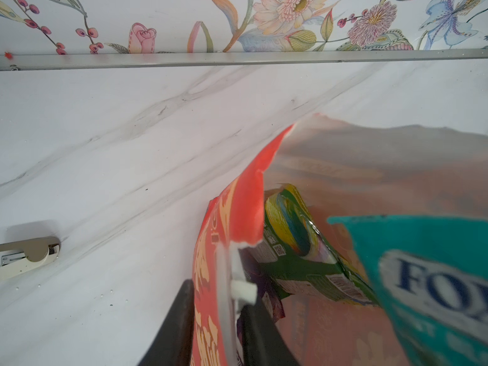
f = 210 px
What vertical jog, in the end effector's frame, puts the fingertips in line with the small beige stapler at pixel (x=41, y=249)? You'd move 10.8 centimetres down.
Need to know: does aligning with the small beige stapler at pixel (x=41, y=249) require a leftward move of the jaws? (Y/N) Y
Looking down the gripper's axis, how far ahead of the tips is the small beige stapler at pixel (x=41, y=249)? Around 12.9 centimetres to go.
